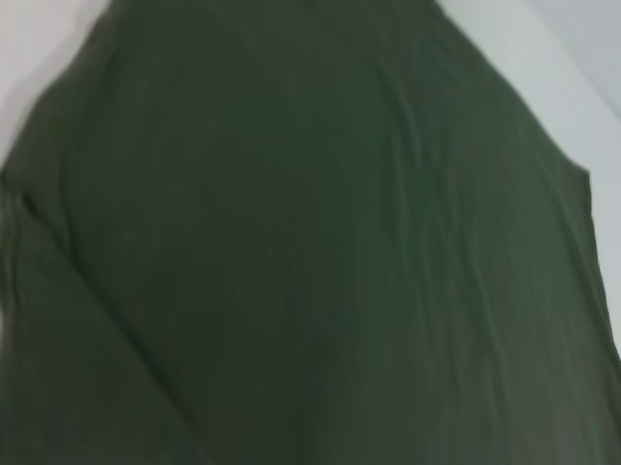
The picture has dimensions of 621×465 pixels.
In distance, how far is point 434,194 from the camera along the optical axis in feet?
1.351

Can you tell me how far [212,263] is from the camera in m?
0.245

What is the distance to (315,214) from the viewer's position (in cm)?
31.1

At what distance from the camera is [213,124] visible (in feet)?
0.923

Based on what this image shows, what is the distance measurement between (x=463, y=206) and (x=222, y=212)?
0.755ft

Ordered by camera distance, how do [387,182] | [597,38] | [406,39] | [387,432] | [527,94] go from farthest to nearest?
[597,38], [527,94], [406,39], [387,182], [387,432]

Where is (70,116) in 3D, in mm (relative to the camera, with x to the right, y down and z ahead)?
(-88, -45, 225)

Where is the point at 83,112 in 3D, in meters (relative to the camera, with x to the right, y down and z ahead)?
(-0.085, -0.048, 0.229)

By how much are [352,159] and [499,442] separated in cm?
18.7

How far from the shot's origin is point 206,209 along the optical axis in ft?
0.842

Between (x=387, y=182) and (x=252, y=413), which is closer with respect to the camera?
(x=252, y=413)

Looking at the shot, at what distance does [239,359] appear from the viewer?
9.28 inches

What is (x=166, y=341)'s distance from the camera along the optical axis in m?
0.211

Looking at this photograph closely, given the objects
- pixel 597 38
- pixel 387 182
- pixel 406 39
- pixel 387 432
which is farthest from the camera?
pixel 597 38

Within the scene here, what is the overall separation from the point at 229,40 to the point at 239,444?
20.5 centimetres

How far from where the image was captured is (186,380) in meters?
0.214

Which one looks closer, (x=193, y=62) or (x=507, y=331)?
(x=193, y=62)

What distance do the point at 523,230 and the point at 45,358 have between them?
41.1 cm

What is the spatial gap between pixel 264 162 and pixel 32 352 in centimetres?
14.9

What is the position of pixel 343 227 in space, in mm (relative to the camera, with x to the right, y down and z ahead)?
(21, -5, 323)

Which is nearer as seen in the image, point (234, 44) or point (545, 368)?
point (234, 44)

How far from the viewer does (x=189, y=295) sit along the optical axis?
22.6 centimetres

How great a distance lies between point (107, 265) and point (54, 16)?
11.4 cm
